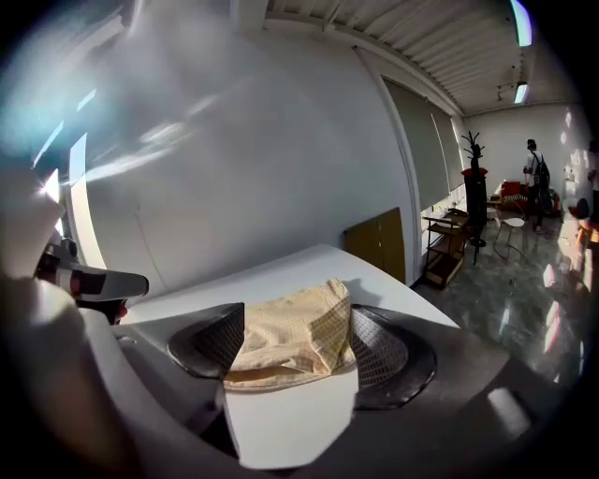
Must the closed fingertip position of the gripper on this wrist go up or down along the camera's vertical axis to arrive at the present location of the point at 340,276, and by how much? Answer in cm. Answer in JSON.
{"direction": "down", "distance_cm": 5.0}

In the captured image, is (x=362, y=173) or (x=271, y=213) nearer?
(x=271, y=213)

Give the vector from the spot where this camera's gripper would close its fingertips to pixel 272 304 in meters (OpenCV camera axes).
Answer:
(-0.052, 0.103, 0.198)

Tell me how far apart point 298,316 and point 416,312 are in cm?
21.1

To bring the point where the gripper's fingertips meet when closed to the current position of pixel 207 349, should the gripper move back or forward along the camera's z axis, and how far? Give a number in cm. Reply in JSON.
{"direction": "back", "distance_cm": 5.9}

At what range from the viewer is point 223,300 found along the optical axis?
0.391m

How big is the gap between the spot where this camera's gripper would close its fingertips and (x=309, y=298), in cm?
19.6

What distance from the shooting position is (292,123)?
0.658m

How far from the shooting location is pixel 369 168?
0.868 metres

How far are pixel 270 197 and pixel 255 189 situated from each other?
89 millimetres

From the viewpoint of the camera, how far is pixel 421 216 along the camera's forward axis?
124.5cm

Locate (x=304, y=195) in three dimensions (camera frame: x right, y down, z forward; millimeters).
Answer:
(34, -222, 744)

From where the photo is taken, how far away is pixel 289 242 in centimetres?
75.2

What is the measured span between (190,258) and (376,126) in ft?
5.000

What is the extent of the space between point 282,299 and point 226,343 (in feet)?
0.861

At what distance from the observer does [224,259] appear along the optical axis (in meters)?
0.654

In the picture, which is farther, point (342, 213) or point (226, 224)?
point (342, 213)

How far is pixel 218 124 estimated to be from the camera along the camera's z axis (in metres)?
0.542

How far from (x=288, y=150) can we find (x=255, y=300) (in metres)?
0.715

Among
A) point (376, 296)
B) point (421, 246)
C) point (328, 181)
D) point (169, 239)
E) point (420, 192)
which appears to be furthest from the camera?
point (420, 192)

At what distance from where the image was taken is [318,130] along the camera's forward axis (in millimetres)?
712

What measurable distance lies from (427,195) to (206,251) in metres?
2.394

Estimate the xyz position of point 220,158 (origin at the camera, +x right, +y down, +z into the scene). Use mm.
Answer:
(-376, -379, 580)

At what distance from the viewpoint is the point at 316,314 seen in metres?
0.241

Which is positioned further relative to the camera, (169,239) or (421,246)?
(421,246)

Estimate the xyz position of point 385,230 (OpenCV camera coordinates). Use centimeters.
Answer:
(64.5, -4.8, 95.4)

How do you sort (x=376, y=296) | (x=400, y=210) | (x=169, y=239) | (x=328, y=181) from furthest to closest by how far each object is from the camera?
1. (x=400, y=210)
2. (x=328, y=181)
3. (x=169, y=239)
4. (x=376, y=296)
